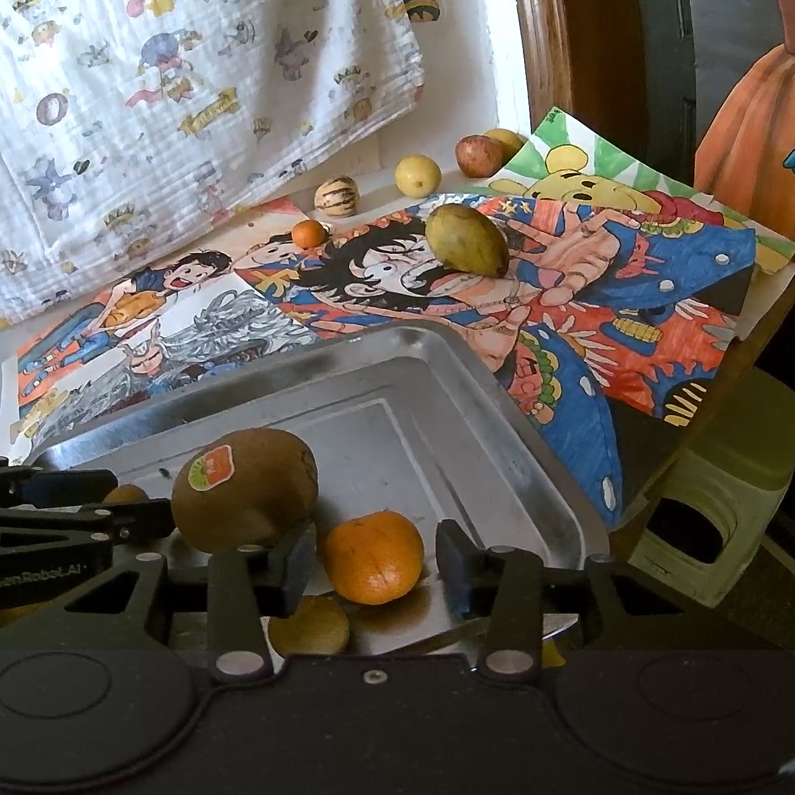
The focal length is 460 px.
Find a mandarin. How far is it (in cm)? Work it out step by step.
Pixel: (374, 556)
Edges: (326, 573), (424, 545)
Size in pixels = √((424 − 326)² + (573 − 545)²) = 102 px
True size ≈ 3.6 cm
Depth = focal length × true size ÷ size in pixels = 460 × 3.6 ÷ 102 = 16.2 cm
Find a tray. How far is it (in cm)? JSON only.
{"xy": [494, 415], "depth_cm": 21.5}
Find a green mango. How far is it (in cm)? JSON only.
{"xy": [466, 239], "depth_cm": 32.4}
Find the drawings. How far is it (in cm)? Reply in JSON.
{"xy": [586, 316], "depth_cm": 28.4}
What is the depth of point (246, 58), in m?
0.362
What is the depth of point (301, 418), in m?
0.255
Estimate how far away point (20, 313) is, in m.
0.399
